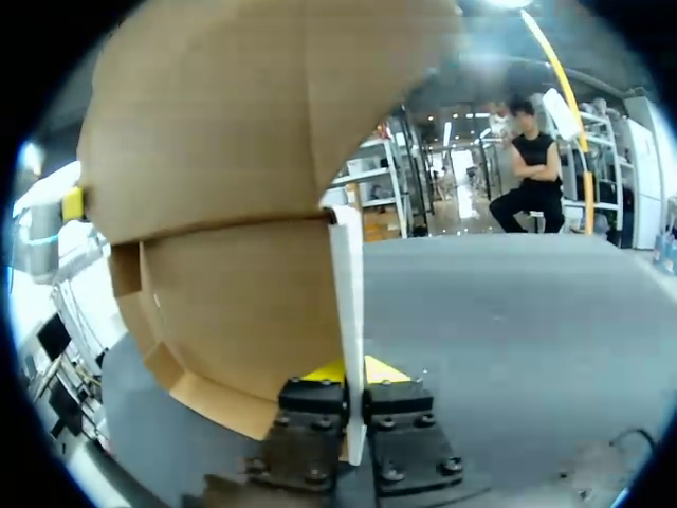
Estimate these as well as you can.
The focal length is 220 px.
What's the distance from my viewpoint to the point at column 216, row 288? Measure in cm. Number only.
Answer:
11.8
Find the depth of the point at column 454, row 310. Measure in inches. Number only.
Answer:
9.3
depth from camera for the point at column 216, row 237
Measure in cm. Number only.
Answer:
10.4
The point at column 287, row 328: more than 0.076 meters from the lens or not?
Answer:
Yep
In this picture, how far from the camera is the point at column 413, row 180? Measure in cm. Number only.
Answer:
251.2
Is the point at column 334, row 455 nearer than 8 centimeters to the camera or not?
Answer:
Yep
